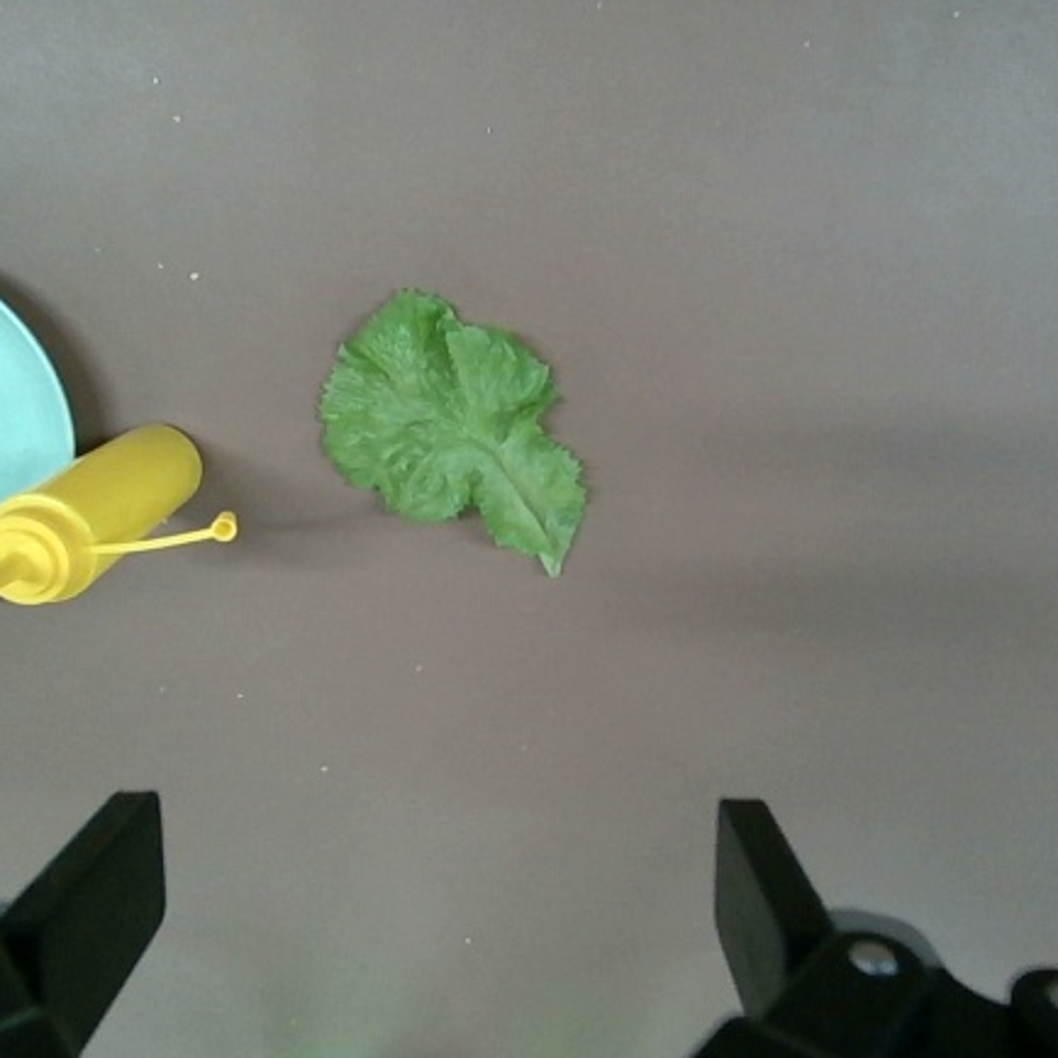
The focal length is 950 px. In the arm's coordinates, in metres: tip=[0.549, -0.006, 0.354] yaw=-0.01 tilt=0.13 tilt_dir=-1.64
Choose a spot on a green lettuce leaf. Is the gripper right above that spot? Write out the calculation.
Green lettuce leaf: at (437, 401)
Spot straight below the gripper: (488, 431)
Gap right in the image ≈ -0.027 m
Gap up in the image ≈ 0.016 m
Image right, in the arm's axes = (cos(yaw), sin(yaw)) = (cos(-0.01), sin(-0.01)) = (1.000, -0.010)
Image up, in the arm's axes = (-sin(yaw), cos(yaw)) = (0.010, 1.000)
Move = gap right × image right + gap up × image up = -0.027 × (1.000, -0.010) + 0.016 × (0.010, 1.000) = (-0.027, 0.016) m
New position = tip + move = (0.549, -0.006) + (-0.027, 0.016) = (0.522, 0.010) m
Distance to move = √((-0.027)² + 0.016²) = 0.031 m
Lined up (within 0.02 m)? 0.031 ≥ 0.02, so no
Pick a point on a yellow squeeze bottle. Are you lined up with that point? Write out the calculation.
Yellow squeeze bottle: at (62, 532)
Spot straight below the gripper: (488, 431)
Gap right in the image ≈ -0.167 m
Gap up in the image ≈ -0.013 m
Image right, in the arm's axes = (cos(yaw), sin(yaw)) = (cos(-0.01), sin(-0.01)) = (1.000, -0.010)
Image up, in the arm's axes = (-sin(yaw), cos(yaw)) = (0.010, 1.000)
Move = gap right × image right + gap up × image up = -0.167 × (1.000, -0.010) + (-0.013) × (0.010, 1.000) = (-0.167, -0.011) m
New position = tip + move = (0.549, -0.006) + (-0.167, -0.011) = (0.382, -0.017) m
Distance to move = √((-0.167)² + (-0.011)²) = 0.167 m
Lined up (within 0.02 m)? 0.167 ≥ 0.02, so no
